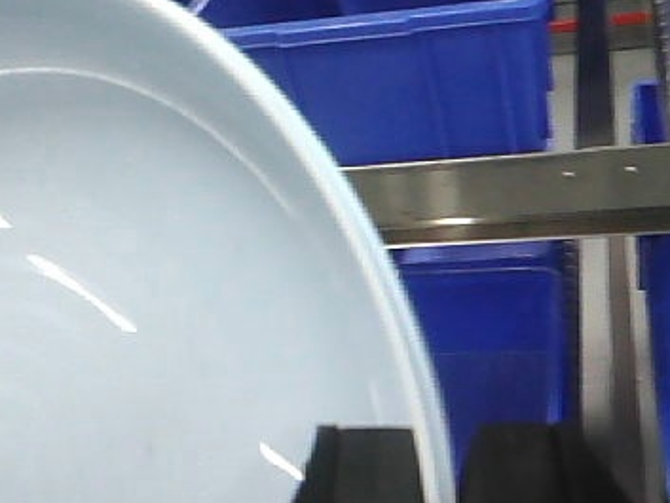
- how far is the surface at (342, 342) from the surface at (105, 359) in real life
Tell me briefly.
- The distance is about 46 millimetres.
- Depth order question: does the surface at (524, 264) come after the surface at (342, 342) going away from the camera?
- yes
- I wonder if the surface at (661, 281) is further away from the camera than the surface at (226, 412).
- yes
